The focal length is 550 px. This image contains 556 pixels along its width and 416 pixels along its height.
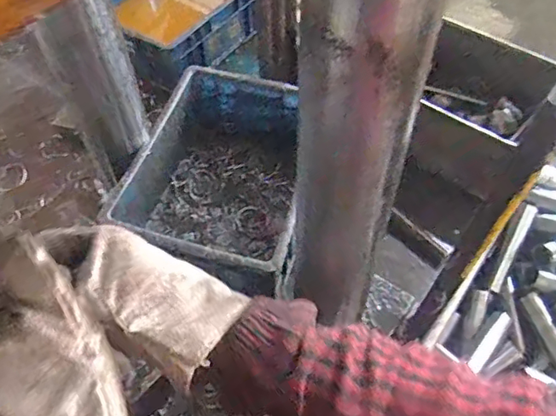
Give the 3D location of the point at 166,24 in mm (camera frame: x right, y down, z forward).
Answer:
(-300, -496, 1478)

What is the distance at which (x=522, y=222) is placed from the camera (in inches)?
47.14

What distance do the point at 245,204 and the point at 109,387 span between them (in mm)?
667

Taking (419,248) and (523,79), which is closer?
(419,248)

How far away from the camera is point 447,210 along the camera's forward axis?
1.02 m

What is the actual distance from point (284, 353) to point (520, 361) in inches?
36.41

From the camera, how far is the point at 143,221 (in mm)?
902

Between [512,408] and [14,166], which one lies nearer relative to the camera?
[512,408]

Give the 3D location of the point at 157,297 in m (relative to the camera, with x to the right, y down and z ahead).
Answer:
(-0.081, 0.061, 0.370)

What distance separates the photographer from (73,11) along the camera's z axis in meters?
0.67

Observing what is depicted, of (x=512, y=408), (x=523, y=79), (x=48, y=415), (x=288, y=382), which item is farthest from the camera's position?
(x=523, y=79)

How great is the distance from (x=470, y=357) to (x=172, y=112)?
0.77 m

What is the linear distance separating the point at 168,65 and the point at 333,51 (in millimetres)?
865

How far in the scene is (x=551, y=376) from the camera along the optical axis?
1095 millimetres

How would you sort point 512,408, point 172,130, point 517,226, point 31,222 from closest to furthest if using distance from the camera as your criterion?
point 512,408
point 31,222
point 172,130
point 517,226

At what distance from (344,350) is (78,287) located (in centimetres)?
17.7

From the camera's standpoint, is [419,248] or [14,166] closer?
[419,248]

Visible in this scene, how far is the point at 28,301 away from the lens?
0.29 m

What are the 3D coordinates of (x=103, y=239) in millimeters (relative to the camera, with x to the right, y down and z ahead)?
(-118, 21, 371)

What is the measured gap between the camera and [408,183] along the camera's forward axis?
103.2cm

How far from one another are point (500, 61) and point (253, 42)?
0.55 meters

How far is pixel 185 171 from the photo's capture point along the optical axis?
0.98 meters

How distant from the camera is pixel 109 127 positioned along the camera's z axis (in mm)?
837
